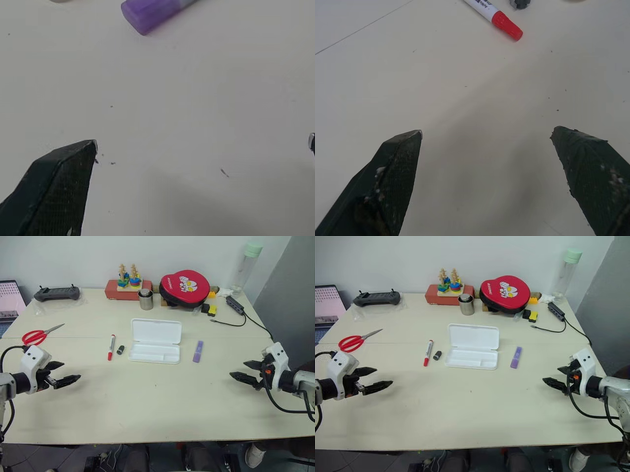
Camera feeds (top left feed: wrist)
* **the spot at pixel (160, 181) distance from viewpoint (metres):** 0.146
* **camera-to-spot at pixel (46, 197) distance (metres):** 0.067
* **the spot at pixel (75, 215) z distance from camera (metres):** 0.083
* **the spot at pixel (214, 184) distance from viewpoint (metres):** 0.142
* **the spot at pixel (200, 7) → the spot at pixel (160, 181) length (metres):** 0.132
* **larger camera distance the spot at pixel (36, 163) or the spot at pixel (60, 132):** spot at pixel (60, 132)
* **the spot at pixel (200, 7) depth estimate (metres):** 0.217
